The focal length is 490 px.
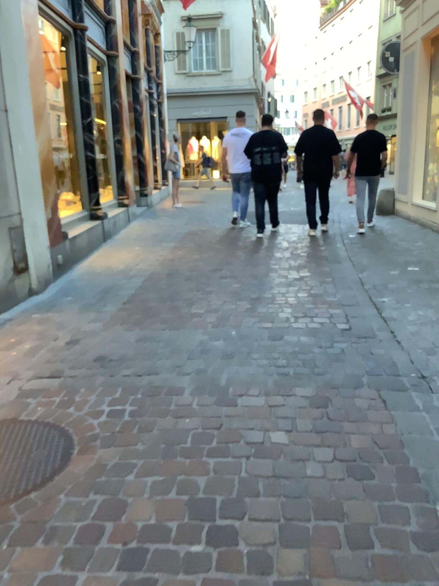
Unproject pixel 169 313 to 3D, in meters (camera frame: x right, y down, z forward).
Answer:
(-0.40, 0.22, 3.96)

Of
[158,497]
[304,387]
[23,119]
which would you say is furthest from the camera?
[23,119]

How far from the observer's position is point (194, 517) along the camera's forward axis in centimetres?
170

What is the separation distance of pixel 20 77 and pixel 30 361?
259 centimetres

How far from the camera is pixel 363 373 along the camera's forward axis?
9.13ft

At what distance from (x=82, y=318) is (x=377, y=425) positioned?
8.29 feet

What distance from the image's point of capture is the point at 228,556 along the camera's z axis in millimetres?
1530

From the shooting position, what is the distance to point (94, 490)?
189 cm

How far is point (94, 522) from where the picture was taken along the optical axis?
1.71 m

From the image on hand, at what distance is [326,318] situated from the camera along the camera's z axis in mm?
3705

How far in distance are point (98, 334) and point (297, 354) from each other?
1.47 m

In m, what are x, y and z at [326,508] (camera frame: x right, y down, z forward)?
(0.38, 0.78, 1.72)

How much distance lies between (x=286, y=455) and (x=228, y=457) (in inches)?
9.3

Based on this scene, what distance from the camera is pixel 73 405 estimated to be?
2.58 meters

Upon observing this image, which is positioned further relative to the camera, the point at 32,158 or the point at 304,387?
the point at 32,158

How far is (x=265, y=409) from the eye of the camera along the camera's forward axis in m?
2.42

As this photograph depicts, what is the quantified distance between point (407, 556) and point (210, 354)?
1.76 metres

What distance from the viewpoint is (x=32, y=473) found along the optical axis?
2.03m

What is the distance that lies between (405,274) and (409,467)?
3.10 m

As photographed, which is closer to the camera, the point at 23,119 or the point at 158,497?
the point at 158,497

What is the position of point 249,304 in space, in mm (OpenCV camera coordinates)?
(257, 149, 4109)

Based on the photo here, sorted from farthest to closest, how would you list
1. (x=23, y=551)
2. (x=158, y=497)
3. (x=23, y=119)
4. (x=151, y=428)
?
(x=23, y=119), (x=151, y=428), (x=158, y=497), (x=23, y=551)
